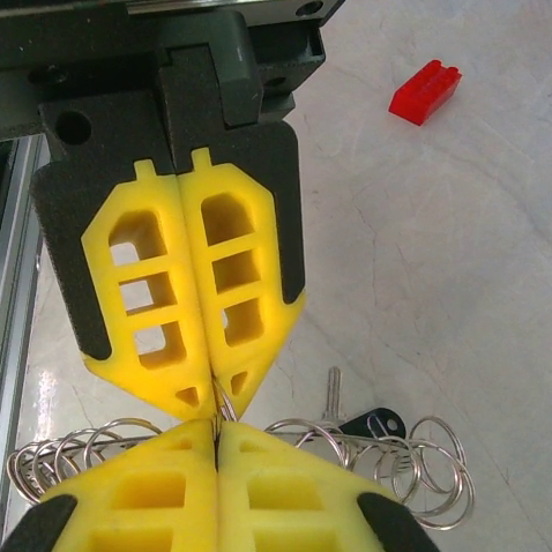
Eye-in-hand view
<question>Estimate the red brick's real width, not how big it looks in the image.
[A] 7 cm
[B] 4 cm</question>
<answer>B</answer>
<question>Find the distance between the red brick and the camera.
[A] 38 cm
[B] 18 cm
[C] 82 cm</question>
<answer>A</answer>
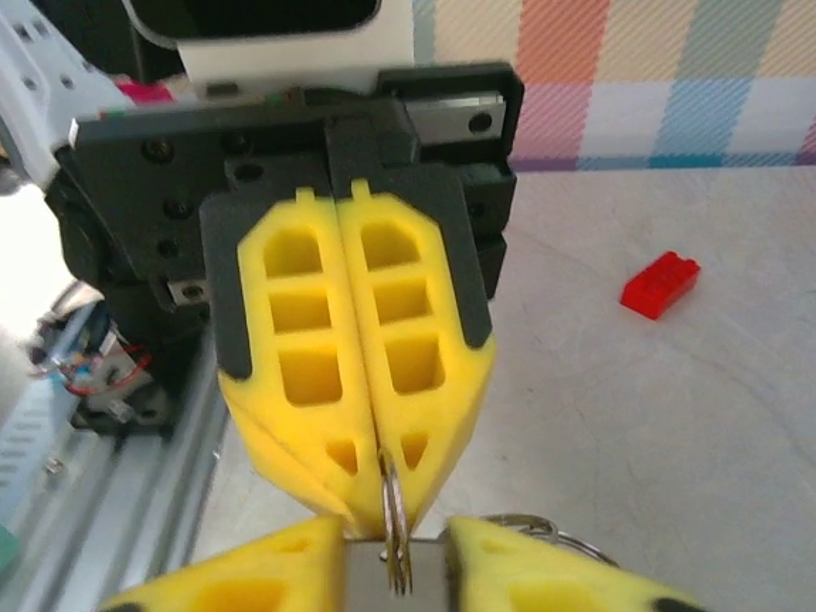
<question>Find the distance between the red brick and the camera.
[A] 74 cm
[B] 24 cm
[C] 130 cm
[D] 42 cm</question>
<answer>D</answer>
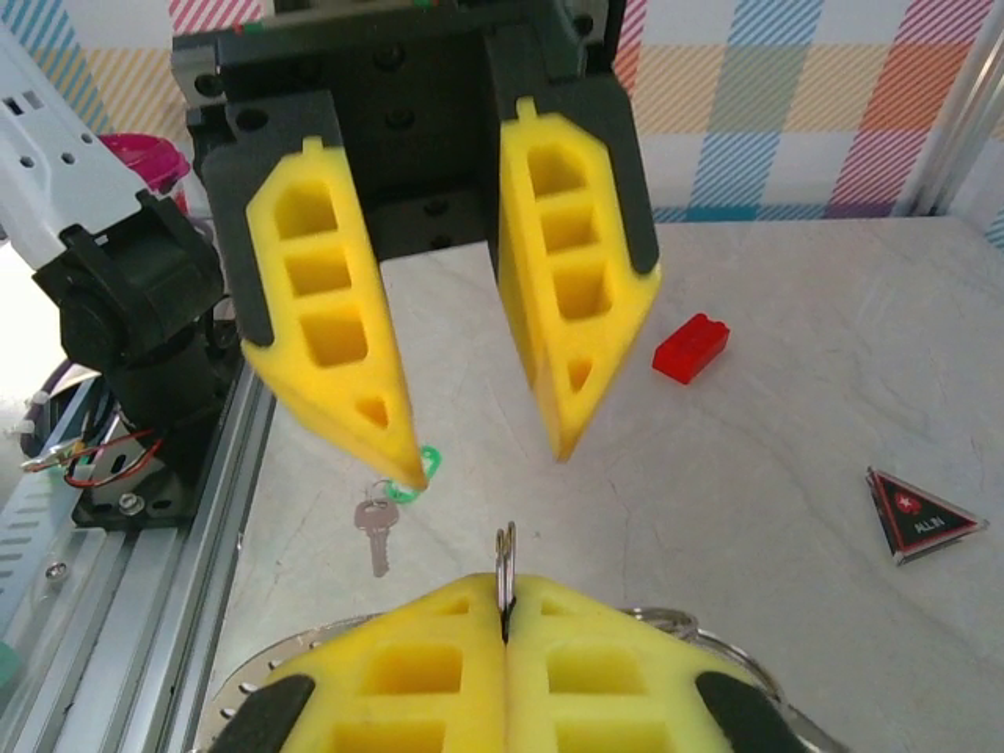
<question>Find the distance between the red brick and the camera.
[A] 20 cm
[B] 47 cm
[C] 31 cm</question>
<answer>B</answer>
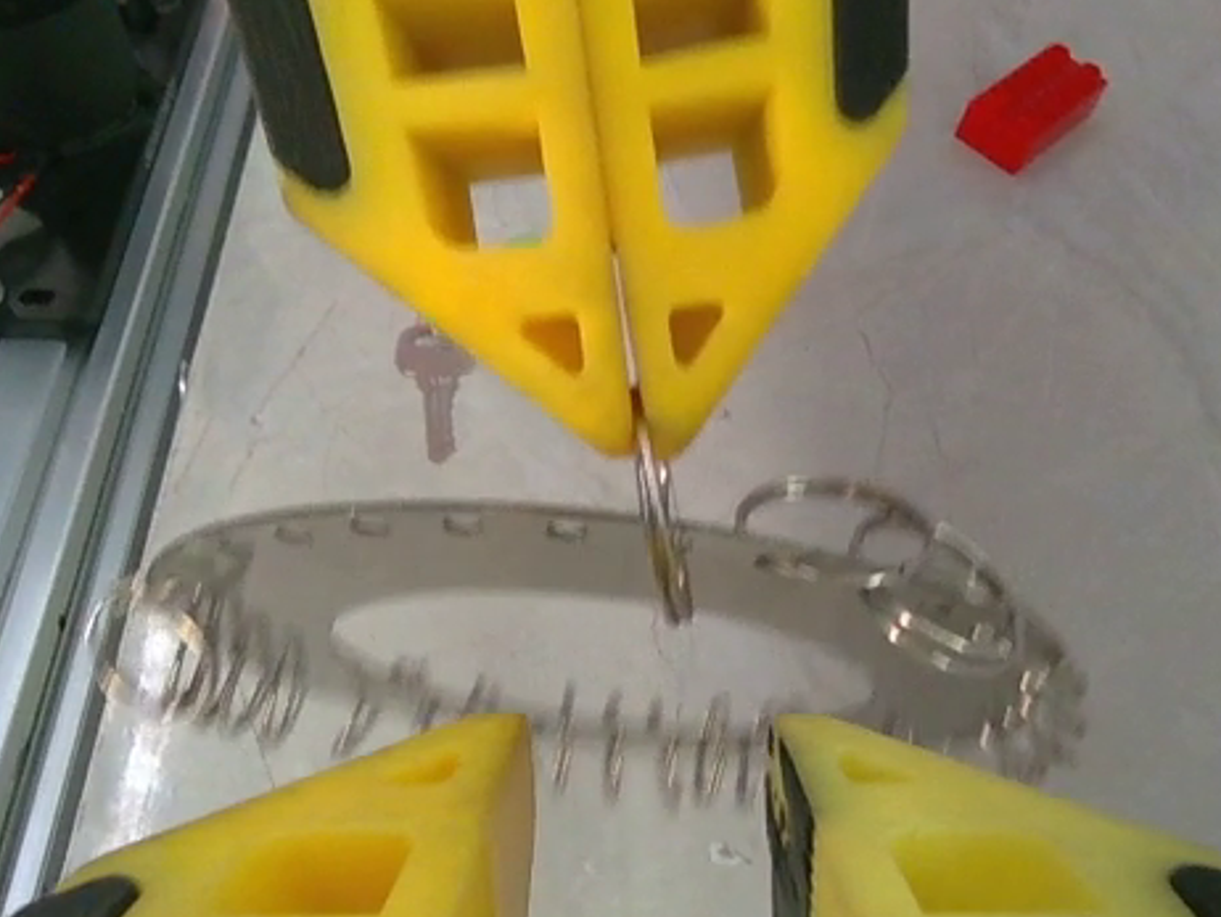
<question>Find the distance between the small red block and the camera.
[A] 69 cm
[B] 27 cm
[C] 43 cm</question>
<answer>C</answer>
